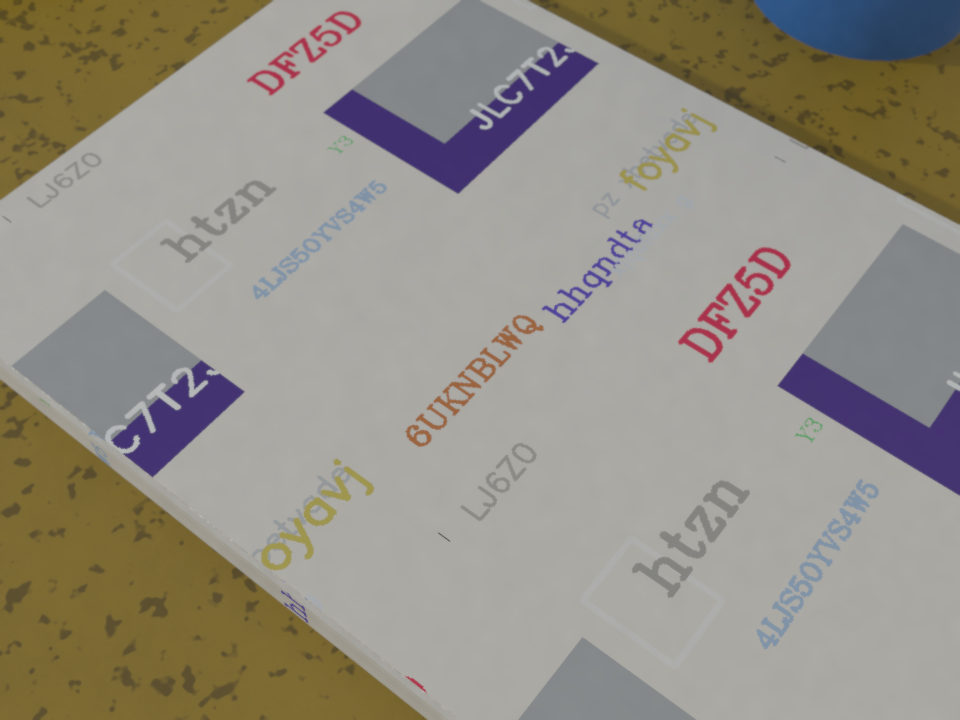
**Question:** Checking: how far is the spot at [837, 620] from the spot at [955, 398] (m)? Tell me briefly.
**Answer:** Approximately 0.057 meters.

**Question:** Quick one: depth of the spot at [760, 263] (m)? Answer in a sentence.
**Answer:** It's about 0.262 meters away.

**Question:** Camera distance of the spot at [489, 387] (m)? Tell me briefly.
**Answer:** Approximately 0.242 meters.

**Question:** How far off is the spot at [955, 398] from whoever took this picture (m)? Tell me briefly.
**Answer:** 0.243 meters.

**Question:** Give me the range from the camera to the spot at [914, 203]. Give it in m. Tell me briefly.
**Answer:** 0.272 meters.

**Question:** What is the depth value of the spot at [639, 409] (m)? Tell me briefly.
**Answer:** Estimated at 0.240 meters.

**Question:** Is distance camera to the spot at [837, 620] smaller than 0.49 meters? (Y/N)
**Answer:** Y.

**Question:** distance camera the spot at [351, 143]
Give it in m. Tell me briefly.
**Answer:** 0.280 meters from the camera.

